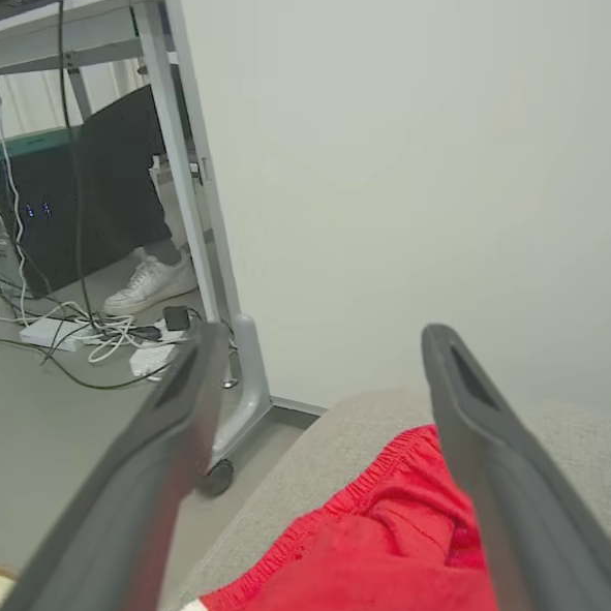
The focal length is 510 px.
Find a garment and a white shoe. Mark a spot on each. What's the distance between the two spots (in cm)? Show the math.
Garment: pixel (121, 141), depth ~ 149.9 cm
White shoe: pixel (162, 280), depth ~ 161.0 cm
Difference across the image ~ 42.2 cm
Depth difference = 161.0 - 149.9 = 11.1 cm
Straight-line distance = sqrt(difference across the image**2 + depth difference**2) = sqrt(42.2**2 + 11.1**2) = 43.6 cm
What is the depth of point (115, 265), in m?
1.734
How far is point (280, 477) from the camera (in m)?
0.380
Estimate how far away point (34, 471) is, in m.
0.966
